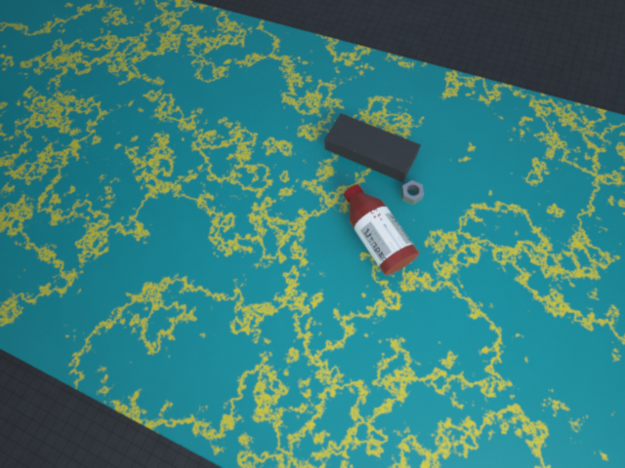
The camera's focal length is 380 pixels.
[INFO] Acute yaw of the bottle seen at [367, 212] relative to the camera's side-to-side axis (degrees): 61
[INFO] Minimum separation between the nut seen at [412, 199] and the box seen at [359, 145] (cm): 1.0
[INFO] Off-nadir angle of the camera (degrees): 22
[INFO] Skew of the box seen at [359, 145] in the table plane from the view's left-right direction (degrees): 29
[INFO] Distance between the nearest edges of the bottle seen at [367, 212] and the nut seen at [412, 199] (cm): 4.3
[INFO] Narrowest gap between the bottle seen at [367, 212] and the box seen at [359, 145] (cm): 5.4
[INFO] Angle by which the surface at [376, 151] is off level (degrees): 0
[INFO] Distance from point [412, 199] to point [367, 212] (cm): 9.6
